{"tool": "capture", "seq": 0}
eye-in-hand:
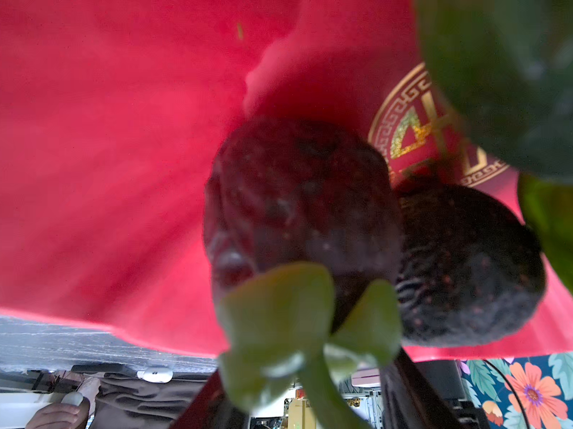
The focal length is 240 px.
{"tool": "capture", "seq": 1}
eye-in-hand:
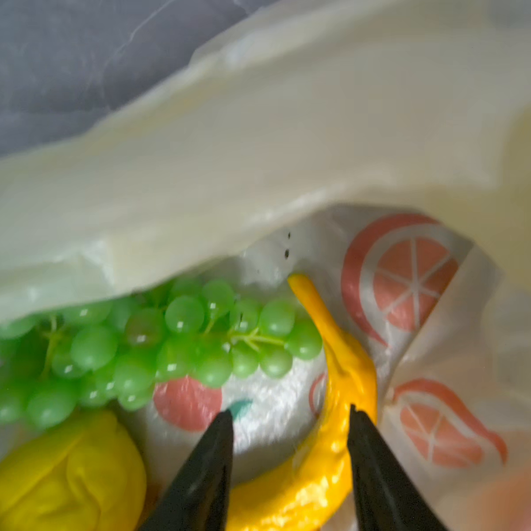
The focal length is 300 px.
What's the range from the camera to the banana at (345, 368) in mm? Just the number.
141
